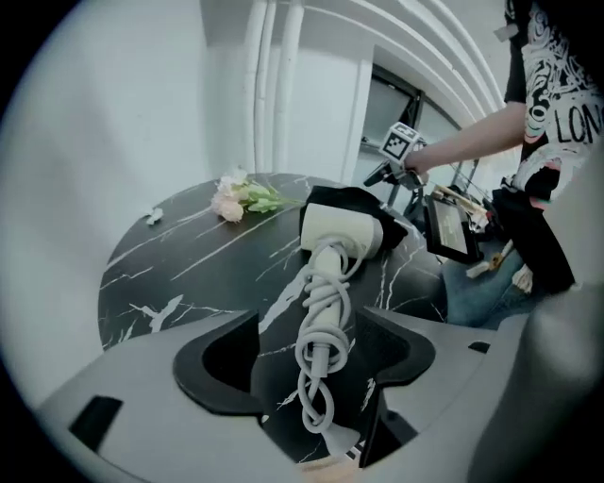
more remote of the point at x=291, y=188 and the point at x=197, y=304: point at x=291, y=188
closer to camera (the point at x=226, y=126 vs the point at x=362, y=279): point at x=362, y=279
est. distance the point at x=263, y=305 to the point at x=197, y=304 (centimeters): 8.5
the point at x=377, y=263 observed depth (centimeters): 22.7
